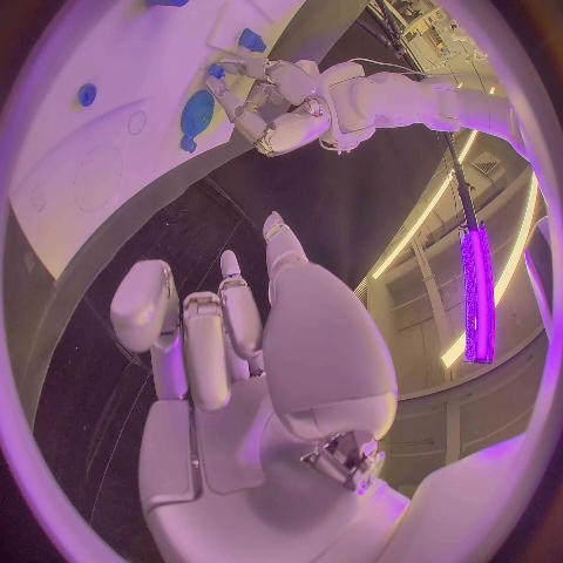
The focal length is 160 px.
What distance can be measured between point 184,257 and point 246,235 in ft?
1.31

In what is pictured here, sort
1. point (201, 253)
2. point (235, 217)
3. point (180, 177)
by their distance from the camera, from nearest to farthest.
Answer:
point (180, 177), point (201, 253), point (235, 217)

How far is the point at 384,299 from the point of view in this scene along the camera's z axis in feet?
7.78

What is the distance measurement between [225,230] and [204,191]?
9.03 inches

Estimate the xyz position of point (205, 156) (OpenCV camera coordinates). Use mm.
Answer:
(-150, -214, 281)

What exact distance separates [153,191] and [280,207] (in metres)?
0.81

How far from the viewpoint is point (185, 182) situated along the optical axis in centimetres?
27.6

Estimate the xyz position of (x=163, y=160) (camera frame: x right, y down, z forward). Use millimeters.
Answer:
(-166, -144, 174)

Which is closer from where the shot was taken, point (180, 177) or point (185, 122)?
point (185, 122)

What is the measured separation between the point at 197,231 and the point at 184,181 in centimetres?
54.6

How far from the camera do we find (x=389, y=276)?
8.868 ft

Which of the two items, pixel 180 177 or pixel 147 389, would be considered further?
pixel 147 389

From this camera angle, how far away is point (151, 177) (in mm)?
173

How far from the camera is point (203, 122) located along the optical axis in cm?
17.4

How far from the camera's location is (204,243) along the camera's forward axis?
77.7 cm

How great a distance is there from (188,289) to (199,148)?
0.56 meters

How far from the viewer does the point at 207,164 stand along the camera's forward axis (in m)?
0.31

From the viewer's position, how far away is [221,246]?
2.742 ft

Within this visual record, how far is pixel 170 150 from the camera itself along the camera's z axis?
0.17m

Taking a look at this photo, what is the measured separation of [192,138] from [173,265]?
1.949 ft

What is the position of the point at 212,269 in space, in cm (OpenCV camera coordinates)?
(-32.5, -4.9, 78.1)

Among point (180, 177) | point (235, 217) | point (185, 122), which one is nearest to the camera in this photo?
point (185, 122)

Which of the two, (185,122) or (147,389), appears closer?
(185,122)
